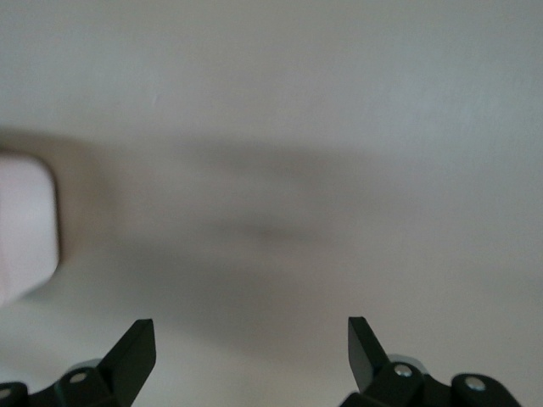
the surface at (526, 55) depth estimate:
30.2 cm.
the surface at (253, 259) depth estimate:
42.5 cm.
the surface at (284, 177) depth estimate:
38.9 cm.
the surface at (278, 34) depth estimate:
35.5 cm.
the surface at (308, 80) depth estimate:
35.8 cm.
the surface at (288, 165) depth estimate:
38.5 cm.
